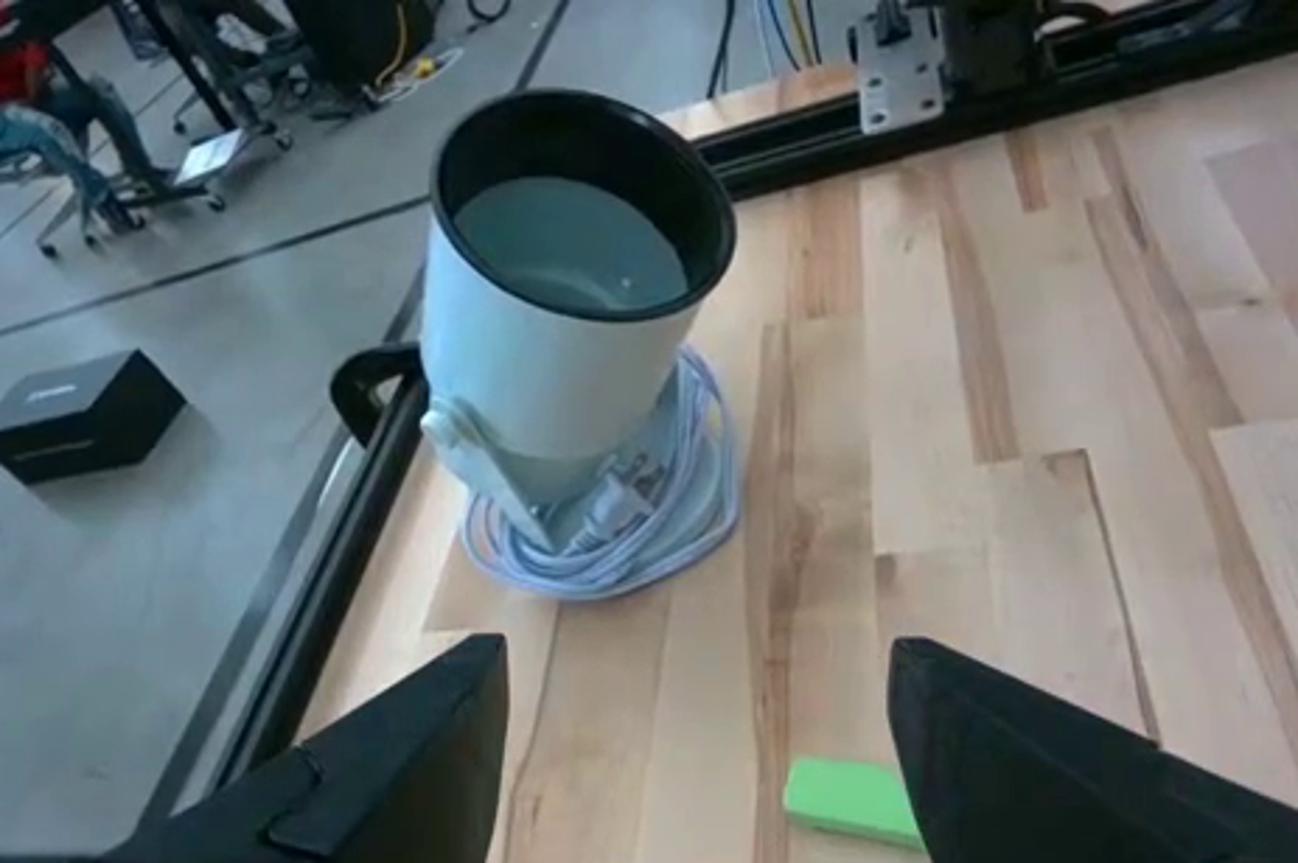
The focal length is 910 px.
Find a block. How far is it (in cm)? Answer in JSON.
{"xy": [845, 805], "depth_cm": 30.7}
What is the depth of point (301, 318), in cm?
292.2
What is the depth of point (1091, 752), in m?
0.074
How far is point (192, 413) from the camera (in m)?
2.744
